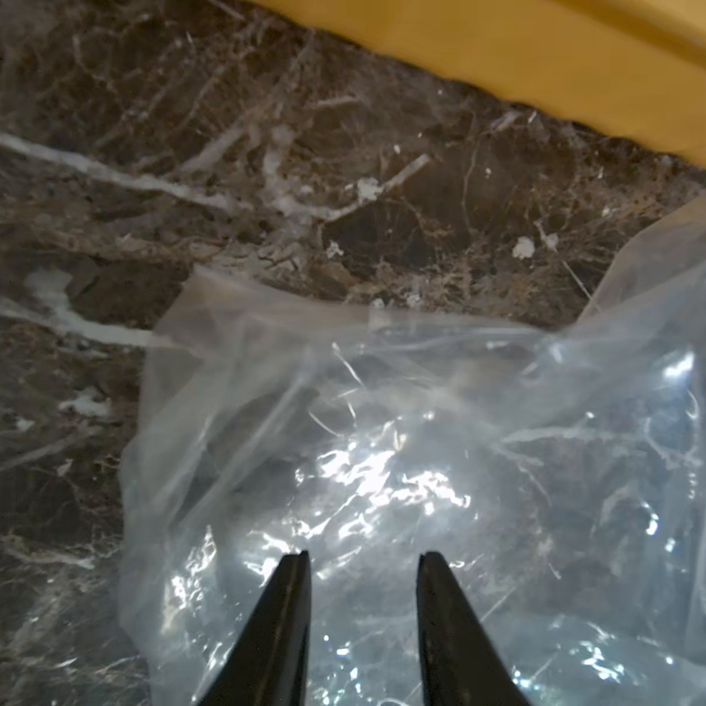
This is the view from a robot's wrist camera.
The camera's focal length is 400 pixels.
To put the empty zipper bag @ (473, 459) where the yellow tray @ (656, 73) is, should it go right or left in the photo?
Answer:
Right.
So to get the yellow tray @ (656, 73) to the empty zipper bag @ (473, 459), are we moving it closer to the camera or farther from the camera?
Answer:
Farther.
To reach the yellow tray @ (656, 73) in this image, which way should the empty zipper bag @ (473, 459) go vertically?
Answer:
Up.
